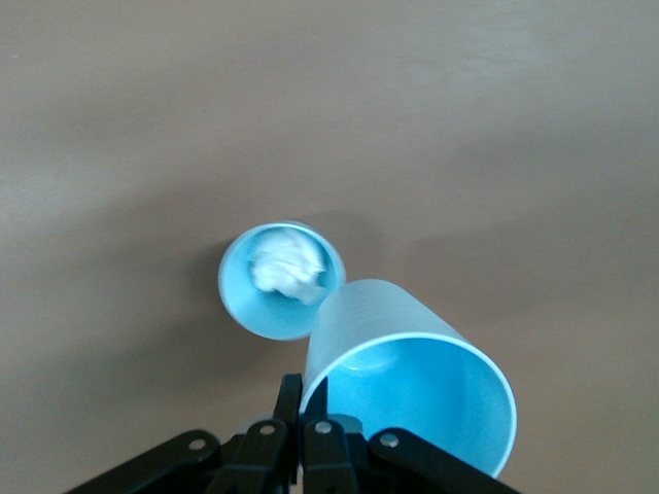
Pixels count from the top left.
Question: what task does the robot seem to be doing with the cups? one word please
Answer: moving

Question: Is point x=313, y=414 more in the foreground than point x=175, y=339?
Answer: Yes

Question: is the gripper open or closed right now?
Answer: closed, pinching a rim

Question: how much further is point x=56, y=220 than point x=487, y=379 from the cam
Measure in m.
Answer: 0.172

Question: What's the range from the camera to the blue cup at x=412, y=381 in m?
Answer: 0.195

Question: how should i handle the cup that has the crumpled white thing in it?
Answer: keep it upright so the crumpled white thing doesn't fall out.

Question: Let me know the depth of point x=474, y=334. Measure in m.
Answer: 0.343

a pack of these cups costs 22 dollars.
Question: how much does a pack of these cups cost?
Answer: 22 dollars

